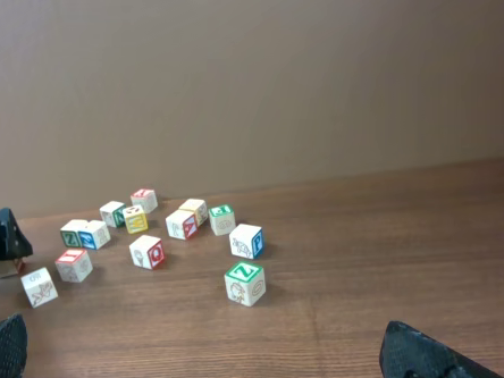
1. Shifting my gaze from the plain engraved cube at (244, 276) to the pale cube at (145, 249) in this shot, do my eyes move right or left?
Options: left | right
left
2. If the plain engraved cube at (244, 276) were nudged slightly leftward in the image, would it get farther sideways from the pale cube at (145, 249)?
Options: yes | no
no
